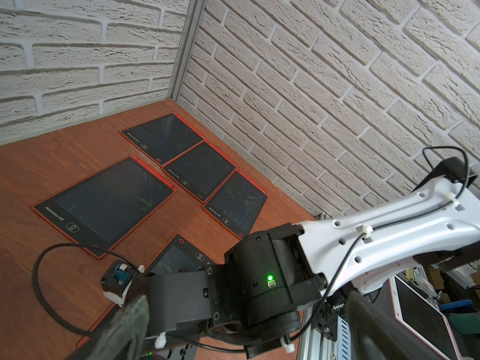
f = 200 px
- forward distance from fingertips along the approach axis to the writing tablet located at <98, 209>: 272 millimeters
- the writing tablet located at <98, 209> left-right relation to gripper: left
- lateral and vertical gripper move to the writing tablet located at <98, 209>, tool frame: 295 millimeters left and 129 millimeters down
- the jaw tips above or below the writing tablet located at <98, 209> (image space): below
